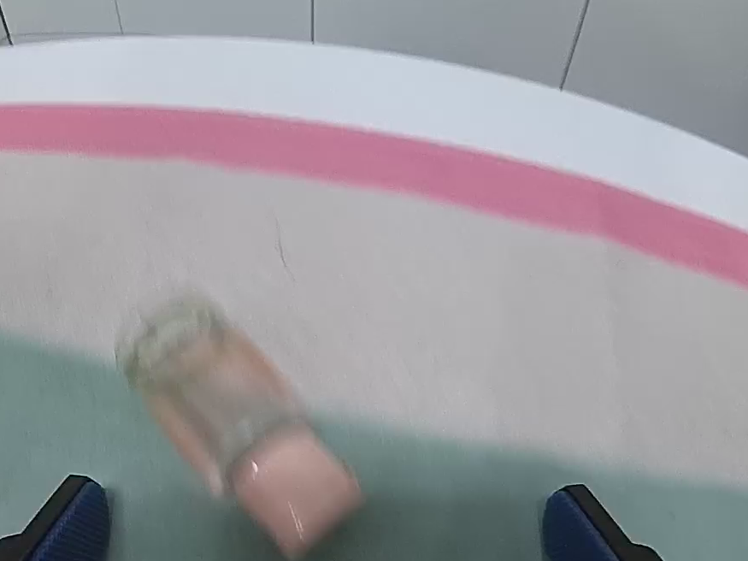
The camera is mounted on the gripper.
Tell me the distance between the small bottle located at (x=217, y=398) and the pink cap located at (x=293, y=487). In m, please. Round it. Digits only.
0.02
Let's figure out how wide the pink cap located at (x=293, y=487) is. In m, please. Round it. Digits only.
0.02
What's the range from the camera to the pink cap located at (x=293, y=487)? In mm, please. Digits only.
92
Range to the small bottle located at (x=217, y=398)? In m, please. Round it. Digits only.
0.10
